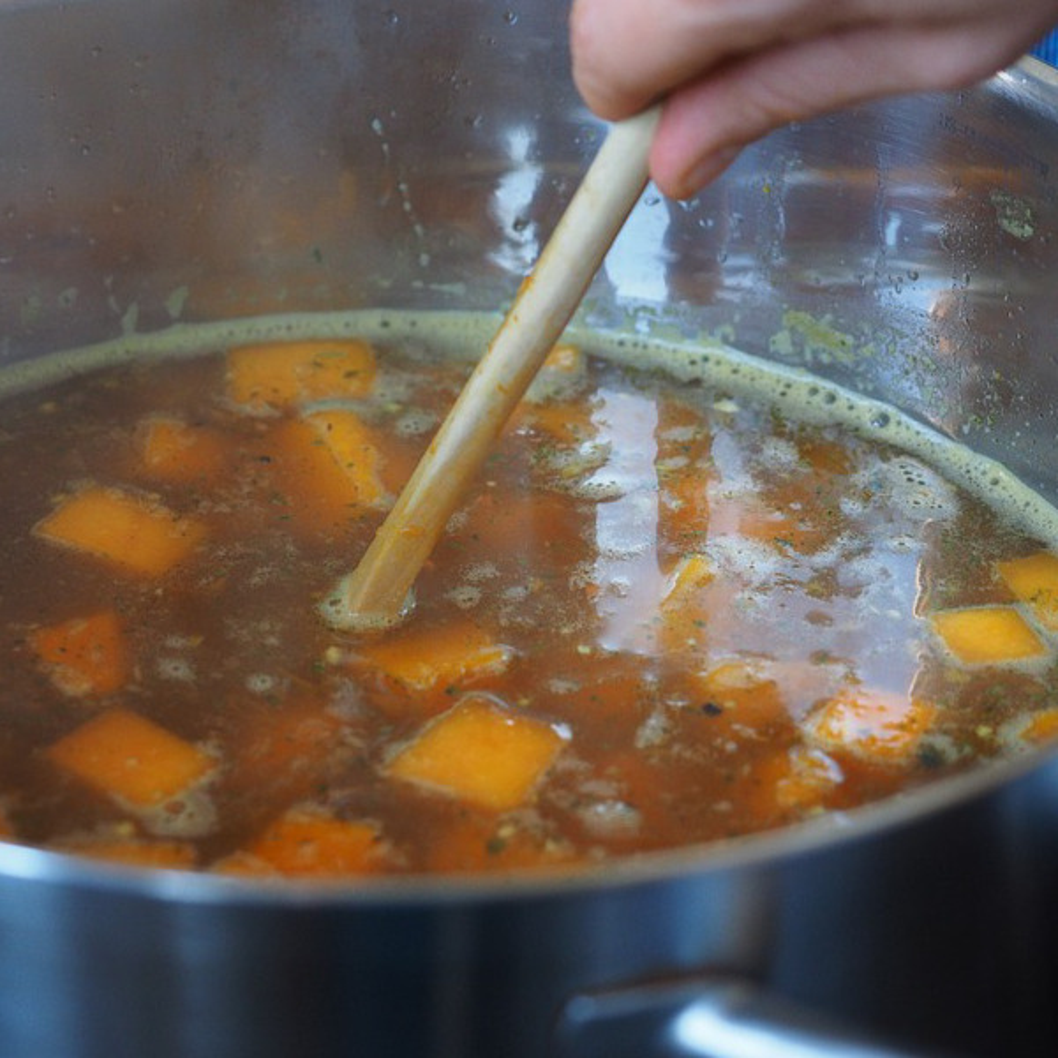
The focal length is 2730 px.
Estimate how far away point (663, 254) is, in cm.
66.8
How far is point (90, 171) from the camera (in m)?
0.642
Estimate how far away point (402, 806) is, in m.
0.508
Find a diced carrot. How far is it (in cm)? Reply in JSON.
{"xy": [480, 755], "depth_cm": 52.0}
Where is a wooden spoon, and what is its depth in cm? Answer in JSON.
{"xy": [498, 381], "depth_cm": 51.8}
